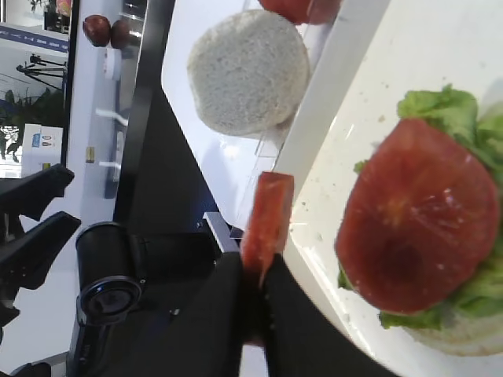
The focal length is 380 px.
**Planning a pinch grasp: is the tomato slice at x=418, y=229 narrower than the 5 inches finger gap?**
yes

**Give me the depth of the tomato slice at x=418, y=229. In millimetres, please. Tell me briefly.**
The z-distance from the camera to the tomato slice at x=418, y=229 is 144 millimetres.

